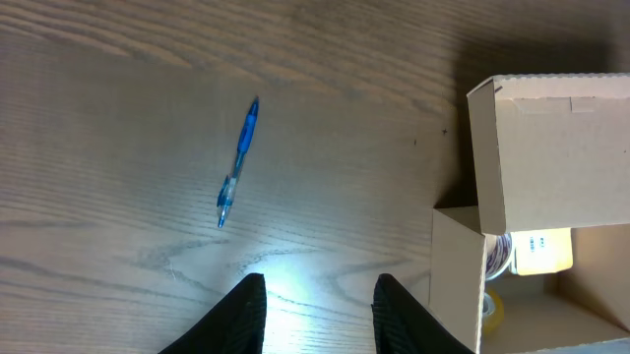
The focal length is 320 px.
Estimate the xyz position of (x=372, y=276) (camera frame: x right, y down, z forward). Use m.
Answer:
(0.069, 0.124, 0.398)

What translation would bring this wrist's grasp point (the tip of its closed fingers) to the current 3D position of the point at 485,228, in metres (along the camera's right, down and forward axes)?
(0.157, 0.014, 0.199)

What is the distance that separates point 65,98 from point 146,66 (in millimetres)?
86

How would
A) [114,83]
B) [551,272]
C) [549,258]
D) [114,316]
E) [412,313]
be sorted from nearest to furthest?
[412,313], [114,83], [114,316], [549,258], [551,272]

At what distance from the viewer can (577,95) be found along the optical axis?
1.041 ft

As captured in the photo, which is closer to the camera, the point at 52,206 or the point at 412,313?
the point at 412,313

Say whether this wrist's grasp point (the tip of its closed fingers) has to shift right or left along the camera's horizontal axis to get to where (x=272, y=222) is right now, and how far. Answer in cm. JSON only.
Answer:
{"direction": "left", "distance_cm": 5.1}

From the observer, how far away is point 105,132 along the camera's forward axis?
32.8 centimetres

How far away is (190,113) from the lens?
336mm

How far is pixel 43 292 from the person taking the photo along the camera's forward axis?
1.138ft

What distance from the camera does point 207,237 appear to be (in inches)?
14.23

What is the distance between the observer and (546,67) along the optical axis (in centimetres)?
38.1

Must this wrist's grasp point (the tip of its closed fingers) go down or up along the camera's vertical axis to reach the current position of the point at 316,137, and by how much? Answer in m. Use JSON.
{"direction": "up", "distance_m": 0.079}

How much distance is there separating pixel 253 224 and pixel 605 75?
1.219 ft

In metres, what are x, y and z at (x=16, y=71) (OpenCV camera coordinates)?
(-0.292, -0.103, 0.307)

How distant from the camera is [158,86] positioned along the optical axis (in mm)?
327

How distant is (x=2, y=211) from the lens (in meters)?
0.33

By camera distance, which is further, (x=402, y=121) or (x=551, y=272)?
(x=551, y=272)

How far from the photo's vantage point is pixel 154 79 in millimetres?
325

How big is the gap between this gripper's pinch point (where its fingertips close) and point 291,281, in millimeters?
305

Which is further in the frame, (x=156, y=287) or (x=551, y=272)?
(x=551, y=272)

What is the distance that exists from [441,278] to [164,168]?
13.38 inches

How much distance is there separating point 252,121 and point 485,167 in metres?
0.23

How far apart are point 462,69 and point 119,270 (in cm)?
45.2

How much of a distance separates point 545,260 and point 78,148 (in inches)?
21.87

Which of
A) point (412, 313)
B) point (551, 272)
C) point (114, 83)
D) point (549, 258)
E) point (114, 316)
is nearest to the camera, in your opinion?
point (412, 313)

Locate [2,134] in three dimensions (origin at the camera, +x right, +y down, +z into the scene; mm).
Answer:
(-313, -43, 315)
